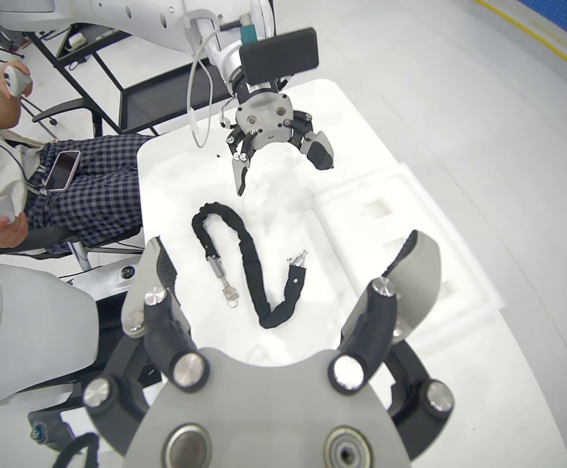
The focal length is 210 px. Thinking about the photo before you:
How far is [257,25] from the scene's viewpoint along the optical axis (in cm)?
26.8

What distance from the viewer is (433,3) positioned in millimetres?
1757

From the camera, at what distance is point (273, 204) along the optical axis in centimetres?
47.0

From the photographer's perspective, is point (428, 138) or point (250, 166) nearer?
point (250, 166)

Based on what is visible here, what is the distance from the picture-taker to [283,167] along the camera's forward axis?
0.503 metres

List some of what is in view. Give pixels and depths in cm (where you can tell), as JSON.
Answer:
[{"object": "chain lock", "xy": [252, 266]}, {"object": "key", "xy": [229, 290], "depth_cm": 41.1}]

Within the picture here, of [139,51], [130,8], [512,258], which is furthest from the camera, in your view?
[139,51]

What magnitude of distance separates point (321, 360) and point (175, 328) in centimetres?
5.0

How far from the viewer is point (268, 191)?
0.484 m

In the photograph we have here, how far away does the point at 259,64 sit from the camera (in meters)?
0.180

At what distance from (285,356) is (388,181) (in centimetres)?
38.1

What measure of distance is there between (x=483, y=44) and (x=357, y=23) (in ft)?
3.332

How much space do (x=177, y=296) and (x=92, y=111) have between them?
0.869 m

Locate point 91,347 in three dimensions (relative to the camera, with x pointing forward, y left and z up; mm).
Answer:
(368, 353, -227)

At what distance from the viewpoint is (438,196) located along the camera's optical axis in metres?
1.066

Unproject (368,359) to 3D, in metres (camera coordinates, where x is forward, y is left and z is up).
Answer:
(0.063, -0.027, -0.041)

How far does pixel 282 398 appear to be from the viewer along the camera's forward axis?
54 millimetres
